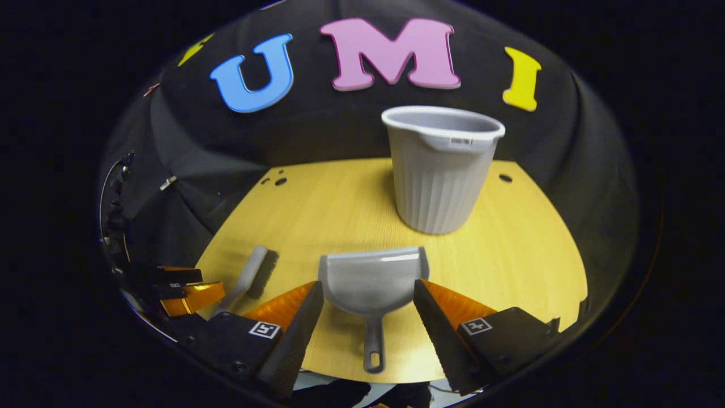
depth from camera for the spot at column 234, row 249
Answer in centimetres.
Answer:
36.0 centimetres.
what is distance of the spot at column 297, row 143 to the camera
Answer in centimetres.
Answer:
56.9 centimetres.
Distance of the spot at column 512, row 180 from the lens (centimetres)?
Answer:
37.7 centimetres.
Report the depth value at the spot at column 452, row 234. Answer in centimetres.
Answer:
29.8 centimetres.
